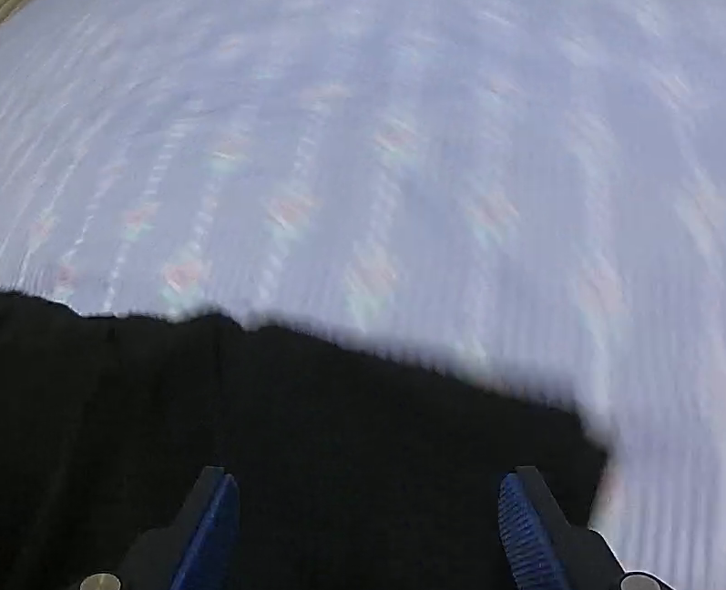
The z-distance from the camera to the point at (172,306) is 29.7 cm.
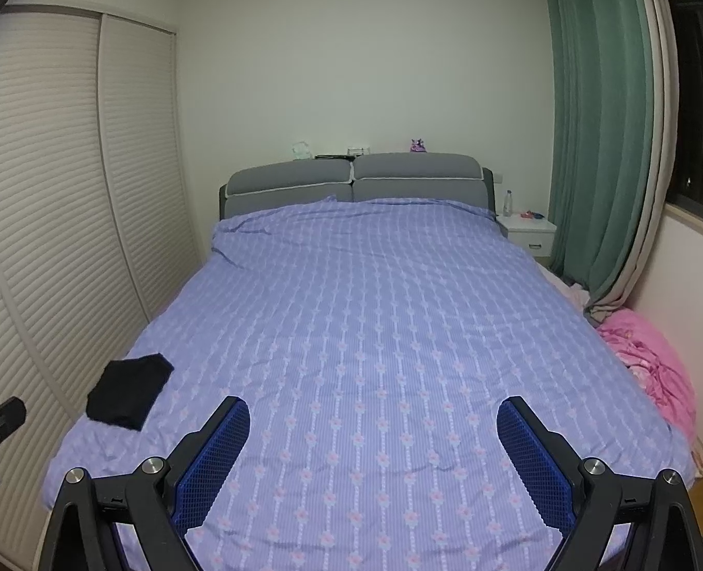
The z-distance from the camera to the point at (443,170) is 197.8 cm.
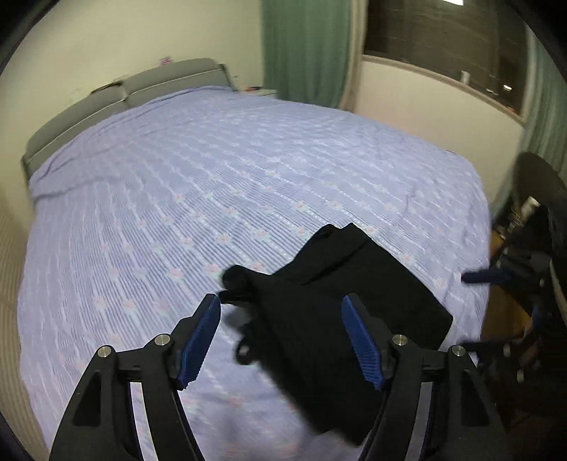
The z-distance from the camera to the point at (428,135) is 133.1 cm.
